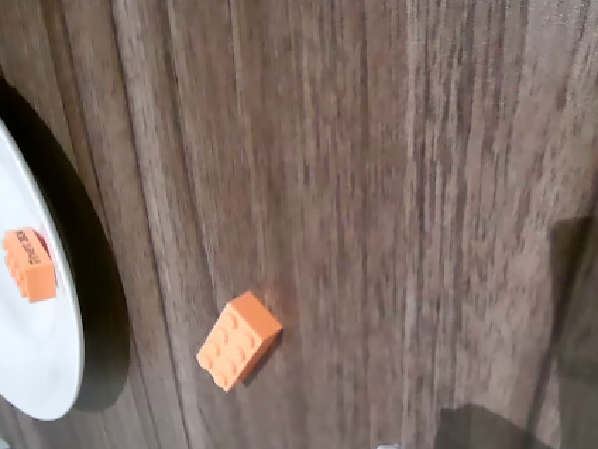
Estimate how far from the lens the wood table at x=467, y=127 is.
about 0.108 metres
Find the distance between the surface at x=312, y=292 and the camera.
about 0.150 metres
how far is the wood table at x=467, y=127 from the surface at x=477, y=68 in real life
about 0.012 metres
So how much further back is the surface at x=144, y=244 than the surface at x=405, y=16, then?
about 0.089 metres
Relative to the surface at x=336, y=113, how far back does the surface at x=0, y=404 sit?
about 0.277 metres
